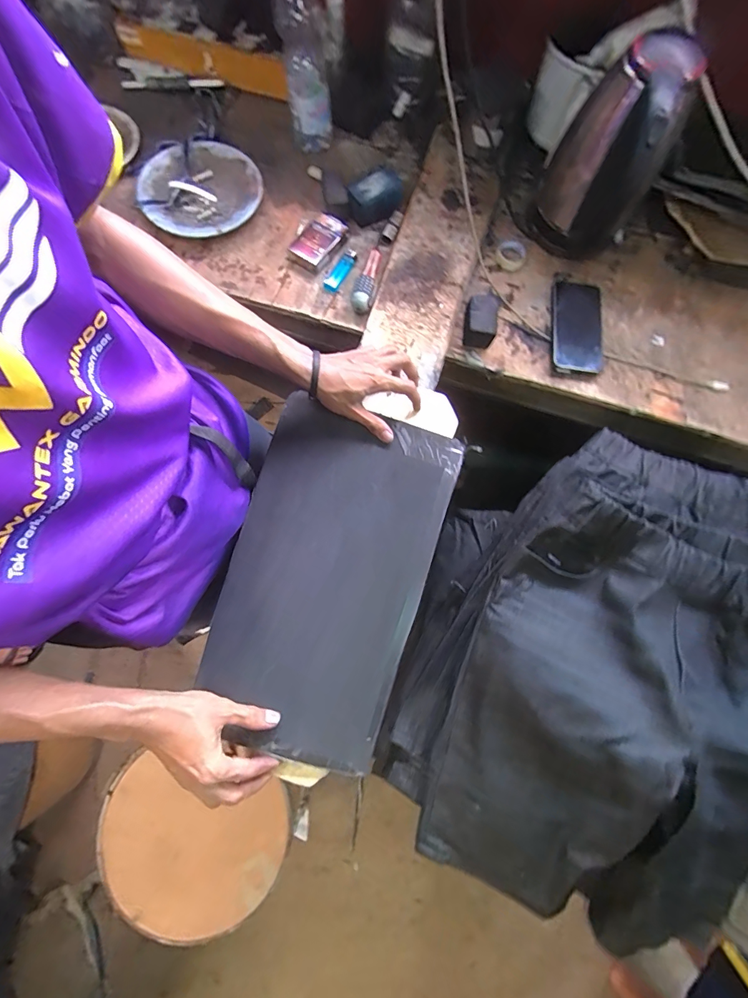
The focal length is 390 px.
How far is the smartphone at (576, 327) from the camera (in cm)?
62.2
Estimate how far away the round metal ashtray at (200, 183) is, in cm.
64.9
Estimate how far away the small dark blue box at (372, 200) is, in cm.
64.4
